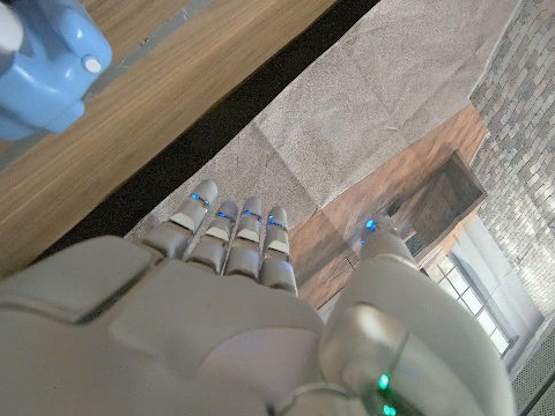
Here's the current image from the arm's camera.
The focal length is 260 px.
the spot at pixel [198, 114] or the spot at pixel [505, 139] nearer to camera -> The spot at pixel [198, 114]
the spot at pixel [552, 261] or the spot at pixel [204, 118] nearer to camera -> The spot at pixel [204, 118]
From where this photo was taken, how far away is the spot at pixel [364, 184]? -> About 49.7 centimeters
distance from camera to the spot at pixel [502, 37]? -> About 52.7 centimeters
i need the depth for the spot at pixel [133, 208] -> About 48.1 centimeters
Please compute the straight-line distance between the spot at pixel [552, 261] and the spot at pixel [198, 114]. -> About 83.5 centimeters
